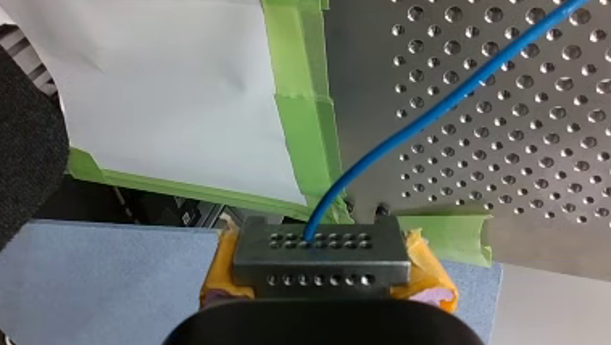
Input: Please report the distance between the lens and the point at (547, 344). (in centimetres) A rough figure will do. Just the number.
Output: 74
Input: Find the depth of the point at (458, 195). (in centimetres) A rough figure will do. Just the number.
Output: 36
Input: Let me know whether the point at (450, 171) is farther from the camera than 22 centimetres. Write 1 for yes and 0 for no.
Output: 1
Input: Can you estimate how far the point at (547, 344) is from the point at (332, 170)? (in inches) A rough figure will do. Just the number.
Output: 22
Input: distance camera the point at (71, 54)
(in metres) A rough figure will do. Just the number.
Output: 0.43
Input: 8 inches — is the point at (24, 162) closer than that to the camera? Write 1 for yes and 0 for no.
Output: 0
